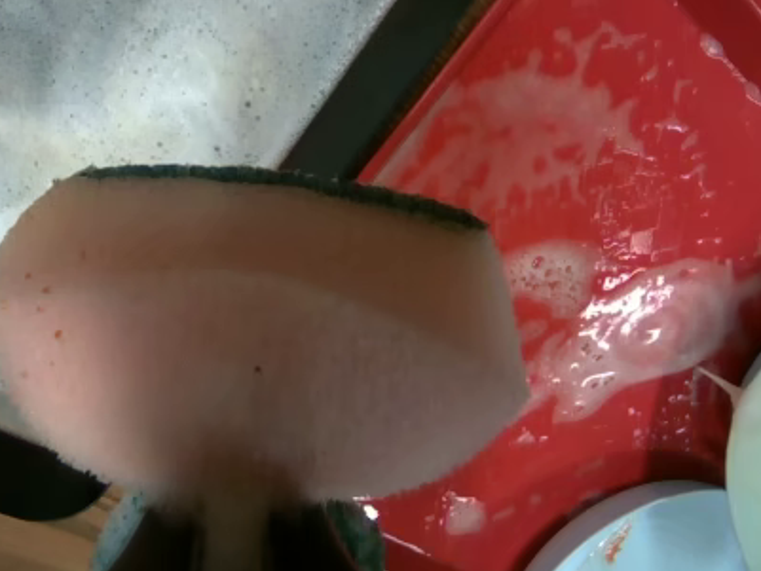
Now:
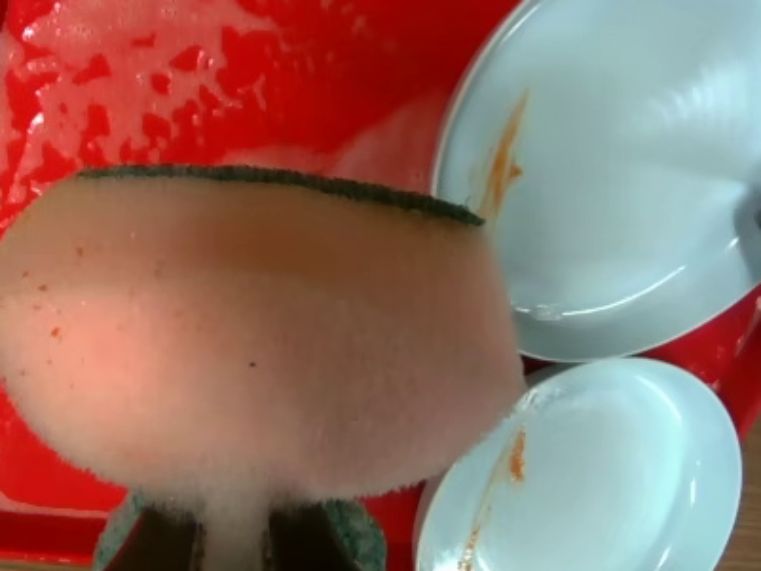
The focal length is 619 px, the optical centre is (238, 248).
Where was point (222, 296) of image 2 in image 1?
moved
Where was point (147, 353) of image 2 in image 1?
moved
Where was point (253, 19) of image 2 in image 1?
[630, 140]
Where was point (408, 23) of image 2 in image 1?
[730, 184]
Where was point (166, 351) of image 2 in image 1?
moved
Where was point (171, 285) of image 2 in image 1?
moved
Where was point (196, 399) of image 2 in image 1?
moved
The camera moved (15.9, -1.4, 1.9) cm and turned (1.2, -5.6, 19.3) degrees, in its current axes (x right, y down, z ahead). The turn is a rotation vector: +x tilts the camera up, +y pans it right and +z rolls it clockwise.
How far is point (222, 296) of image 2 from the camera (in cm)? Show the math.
In image 1: it moved, so can't triangulate
Estimated depth ≈ 7.0 cm
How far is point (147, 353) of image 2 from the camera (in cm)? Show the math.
In image 1: it moved, so can't triangulate
Estimated depth ≈ 7.2 cm
